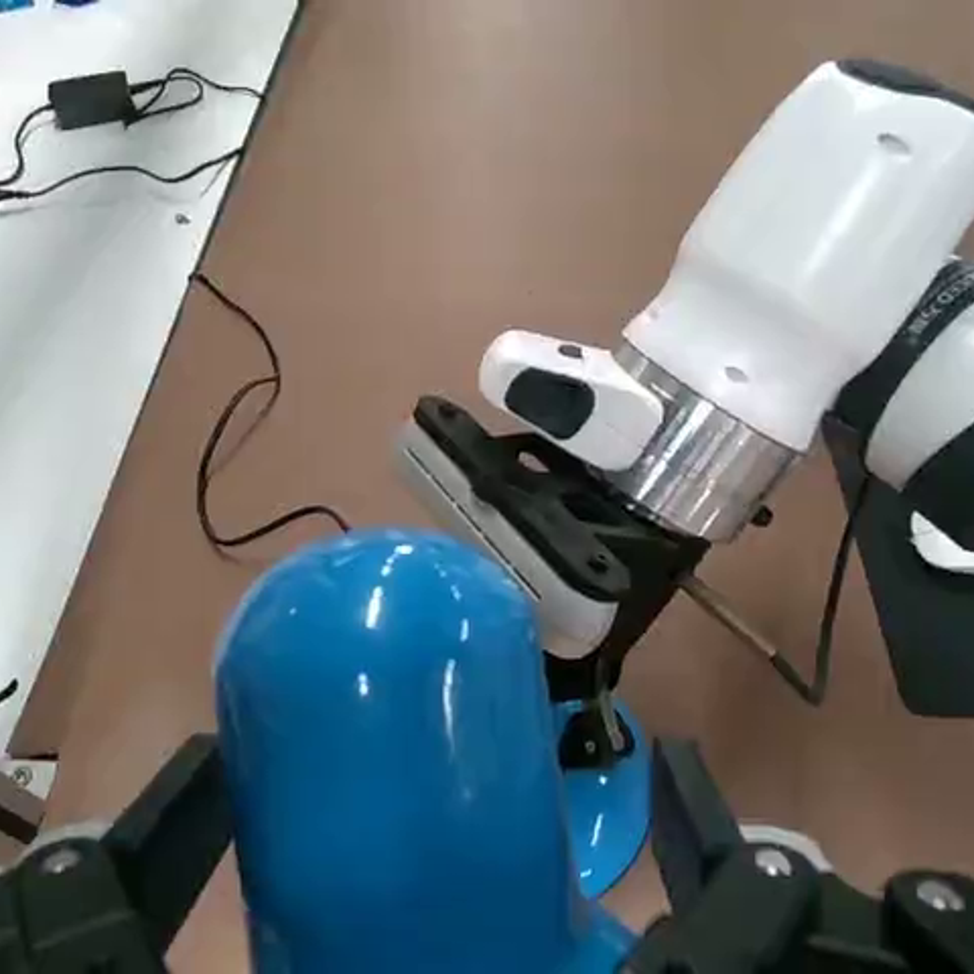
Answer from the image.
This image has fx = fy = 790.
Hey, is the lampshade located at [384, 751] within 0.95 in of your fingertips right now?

No

